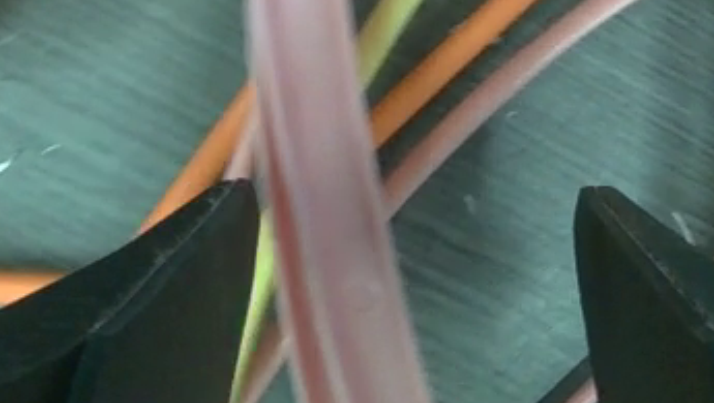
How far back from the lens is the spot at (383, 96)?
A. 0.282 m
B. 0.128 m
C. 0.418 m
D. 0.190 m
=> D
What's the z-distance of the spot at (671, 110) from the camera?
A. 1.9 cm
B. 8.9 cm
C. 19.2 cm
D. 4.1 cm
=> C
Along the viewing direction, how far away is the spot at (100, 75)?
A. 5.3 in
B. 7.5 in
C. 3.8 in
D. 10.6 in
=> B
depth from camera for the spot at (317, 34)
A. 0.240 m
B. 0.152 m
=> B
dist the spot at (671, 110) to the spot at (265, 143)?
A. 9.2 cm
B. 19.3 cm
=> A
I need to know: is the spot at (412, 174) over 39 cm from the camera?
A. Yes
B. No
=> B
